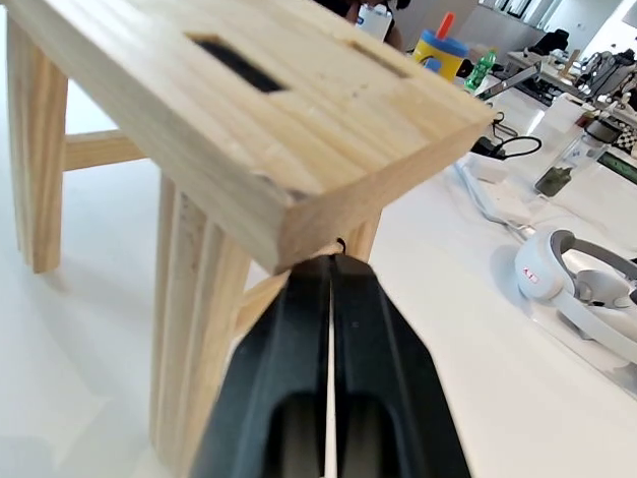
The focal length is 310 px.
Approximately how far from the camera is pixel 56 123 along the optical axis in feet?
0.644

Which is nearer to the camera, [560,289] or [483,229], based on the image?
[560,289]

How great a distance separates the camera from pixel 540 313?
0.417m

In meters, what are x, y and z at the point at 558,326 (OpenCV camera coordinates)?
(0.325, 0.119, 0.408)

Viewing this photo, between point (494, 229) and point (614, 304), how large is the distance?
7.70 inches

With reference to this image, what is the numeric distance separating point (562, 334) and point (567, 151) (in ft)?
1.528

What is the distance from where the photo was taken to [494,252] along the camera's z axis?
0.492 metres

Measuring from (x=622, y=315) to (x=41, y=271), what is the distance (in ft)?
2.100

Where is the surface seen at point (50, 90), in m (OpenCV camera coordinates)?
(-0.154, -0.085, 0.182)

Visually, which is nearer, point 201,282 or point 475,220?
point 201,282

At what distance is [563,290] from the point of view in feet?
1.223

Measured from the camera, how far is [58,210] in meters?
0.234

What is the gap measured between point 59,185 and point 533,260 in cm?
51.0

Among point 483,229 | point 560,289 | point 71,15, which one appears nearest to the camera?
point 71,15

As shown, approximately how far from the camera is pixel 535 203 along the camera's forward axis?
2.199ft

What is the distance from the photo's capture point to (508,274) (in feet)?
1.515

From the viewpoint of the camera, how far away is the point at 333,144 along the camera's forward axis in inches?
3.30
